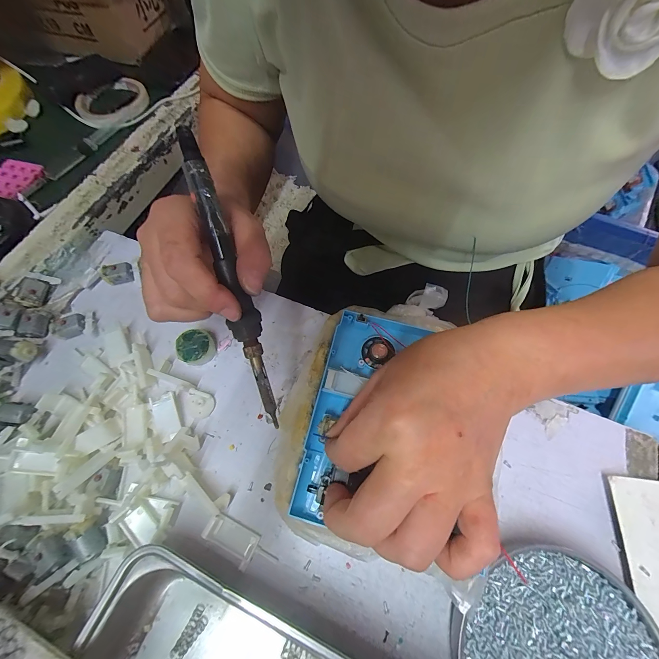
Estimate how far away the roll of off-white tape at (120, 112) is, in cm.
41.6
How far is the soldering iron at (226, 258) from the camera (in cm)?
18.6
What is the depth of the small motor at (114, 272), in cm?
30.4
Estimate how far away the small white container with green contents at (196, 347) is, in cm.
27.7
